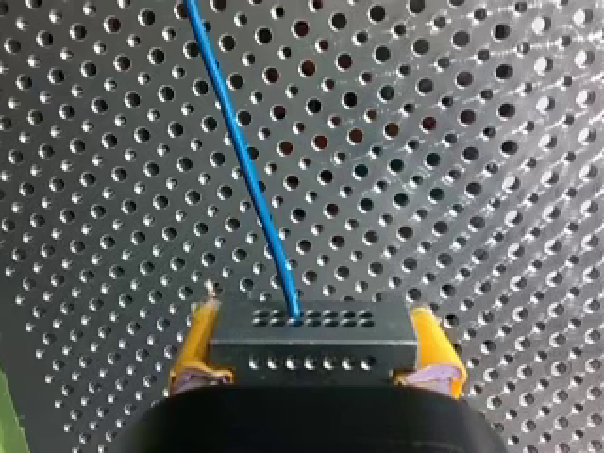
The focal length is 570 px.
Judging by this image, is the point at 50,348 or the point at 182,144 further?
the point at 50,348

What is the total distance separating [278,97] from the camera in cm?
31.5

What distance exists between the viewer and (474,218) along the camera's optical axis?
32.9 cm

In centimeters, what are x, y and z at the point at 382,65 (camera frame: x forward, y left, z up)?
(30.3, -4.2, 8.5)

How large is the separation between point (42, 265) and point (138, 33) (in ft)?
0.521

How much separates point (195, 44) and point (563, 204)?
0.221 meters

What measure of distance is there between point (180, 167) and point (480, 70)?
17.5cm

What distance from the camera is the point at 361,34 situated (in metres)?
0.303

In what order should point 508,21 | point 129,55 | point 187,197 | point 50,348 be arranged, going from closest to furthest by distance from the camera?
point 508,21
point 129,55
point 187,197
point 50,348

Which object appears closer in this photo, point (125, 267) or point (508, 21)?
point (508, 21)

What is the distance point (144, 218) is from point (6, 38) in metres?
0.123

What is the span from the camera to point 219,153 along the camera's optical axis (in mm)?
333

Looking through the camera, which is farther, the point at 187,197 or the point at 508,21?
the point at 187,197

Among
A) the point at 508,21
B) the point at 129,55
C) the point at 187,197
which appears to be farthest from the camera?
the point at 187,197

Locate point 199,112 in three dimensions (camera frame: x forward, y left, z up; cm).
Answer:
(32.2, 5.8, 6.4)

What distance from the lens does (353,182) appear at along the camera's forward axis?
324mm

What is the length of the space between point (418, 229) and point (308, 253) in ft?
0.217

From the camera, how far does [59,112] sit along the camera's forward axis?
0.331m

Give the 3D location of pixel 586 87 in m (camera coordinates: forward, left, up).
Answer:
(0.296, -0.147, 0.072)

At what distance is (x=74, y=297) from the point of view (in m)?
0.368

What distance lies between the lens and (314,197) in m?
0.335

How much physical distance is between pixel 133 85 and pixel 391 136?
0.482 ft

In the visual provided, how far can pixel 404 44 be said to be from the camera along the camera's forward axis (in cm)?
29.9
